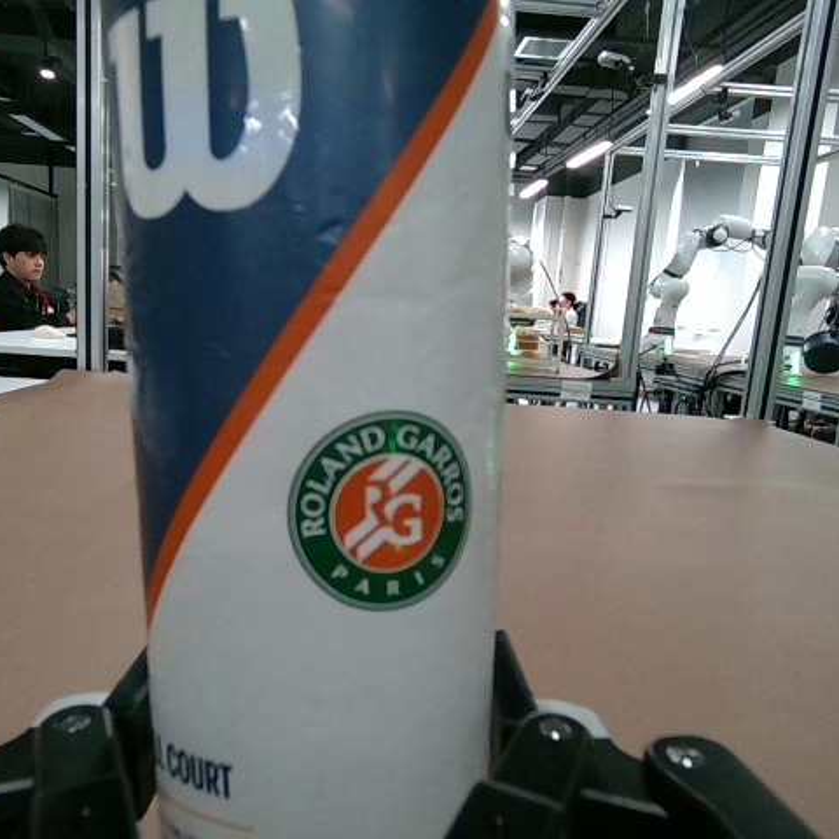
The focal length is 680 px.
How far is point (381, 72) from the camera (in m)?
0.09
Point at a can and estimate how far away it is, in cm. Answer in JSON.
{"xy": [313, 149], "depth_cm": 8.6}
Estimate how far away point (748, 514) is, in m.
0.58
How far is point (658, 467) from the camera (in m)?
0.74
